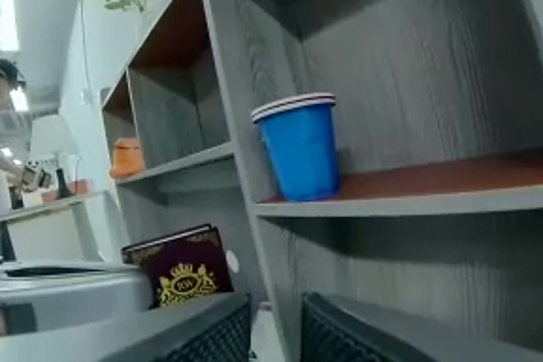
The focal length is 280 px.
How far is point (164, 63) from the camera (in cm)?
52.8
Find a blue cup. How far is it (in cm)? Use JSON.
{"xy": [300, 144], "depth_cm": 22.7}
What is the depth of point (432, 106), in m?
0.26
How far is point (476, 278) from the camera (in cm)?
25.3
